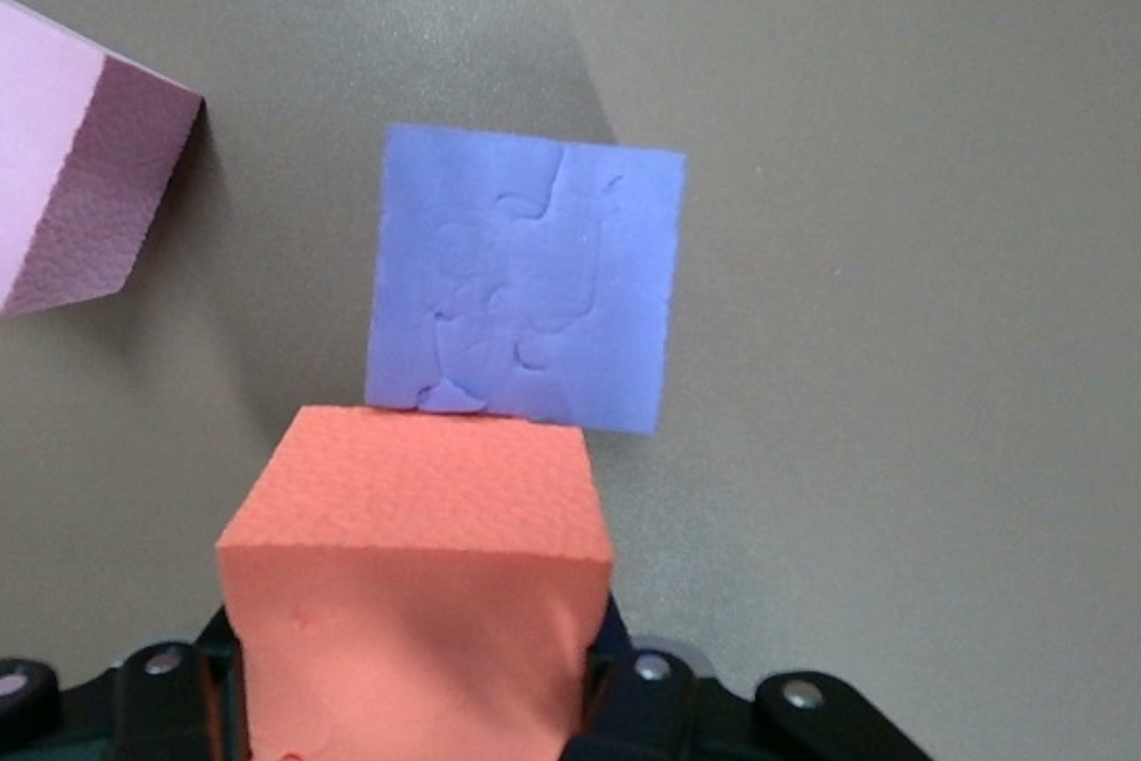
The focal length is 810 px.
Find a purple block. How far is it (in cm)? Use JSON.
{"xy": [526, 276], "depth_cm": 16.7}
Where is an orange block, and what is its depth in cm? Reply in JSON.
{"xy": [416, 620], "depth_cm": 11.7}
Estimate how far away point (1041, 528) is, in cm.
23.7
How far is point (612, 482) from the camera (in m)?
0.235
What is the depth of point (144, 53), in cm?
22.0
